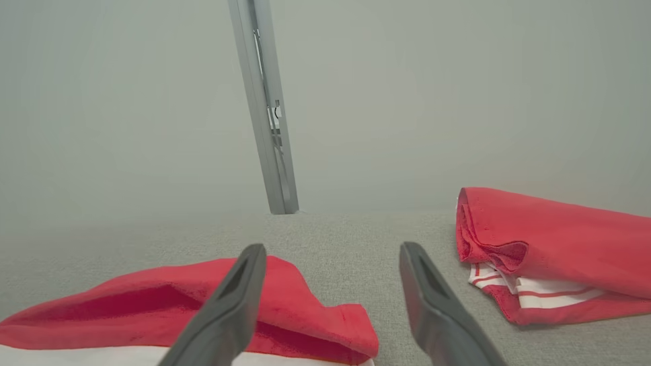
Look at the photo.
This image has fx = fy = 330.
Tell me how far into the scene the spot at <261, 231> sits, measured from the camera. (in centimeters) 45.9 centimetres
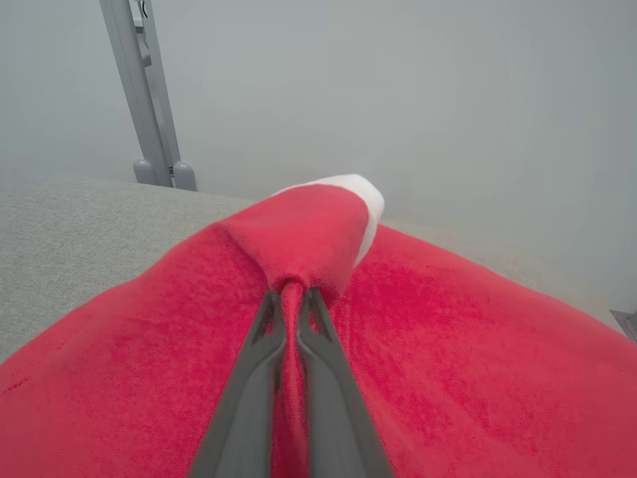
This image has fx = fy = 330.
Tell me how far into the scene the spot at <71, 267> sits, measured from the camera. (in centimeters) 24.5 centimetres
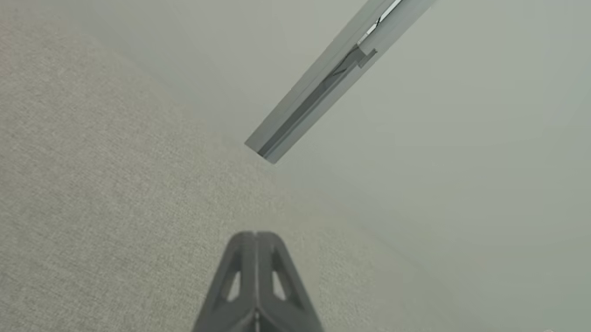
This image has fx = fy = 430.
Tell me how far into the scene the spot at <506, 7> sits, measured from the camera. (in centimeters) 69.0 centimetres
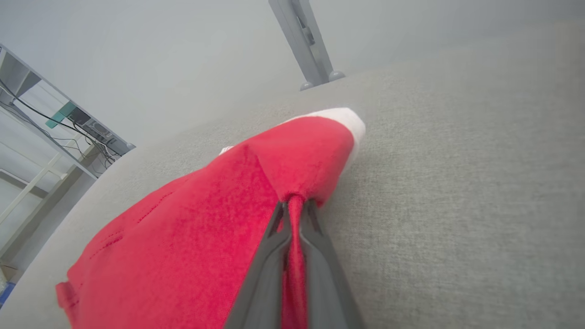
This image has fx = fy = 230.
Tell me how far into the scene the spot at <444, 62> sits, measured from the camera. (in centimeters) 20.5 centimetres
